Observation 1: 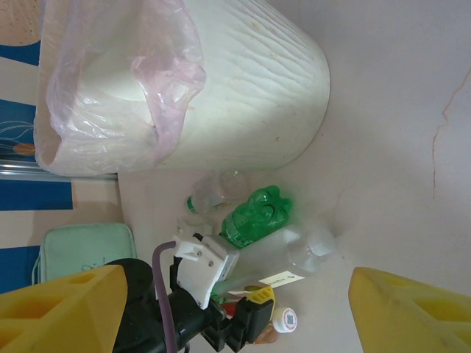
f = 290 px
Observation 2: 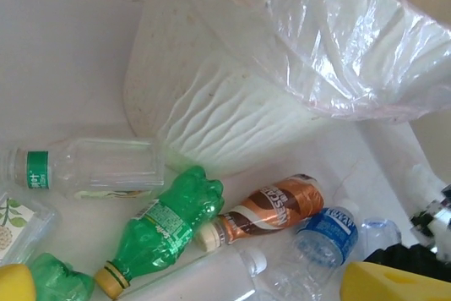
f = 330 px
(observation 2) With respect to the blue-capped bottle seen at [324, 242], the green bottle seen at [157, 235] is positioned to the left in the frame.
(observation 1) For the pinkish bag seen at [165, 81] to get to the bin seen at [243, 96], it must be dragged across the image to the right.
